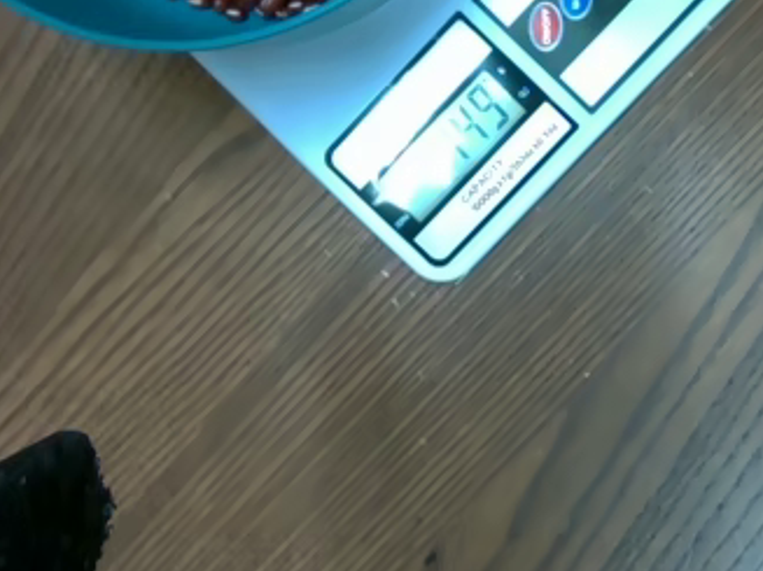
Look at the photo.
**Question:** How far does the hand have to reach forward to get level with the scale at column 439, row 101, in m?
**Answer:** 0.174 m

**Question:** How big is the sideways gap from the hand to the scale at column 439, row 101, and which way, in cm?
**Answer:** left 1.2 cm

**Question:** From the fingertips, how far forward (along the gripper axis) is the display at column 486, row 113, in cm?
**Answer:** 17.2 cm

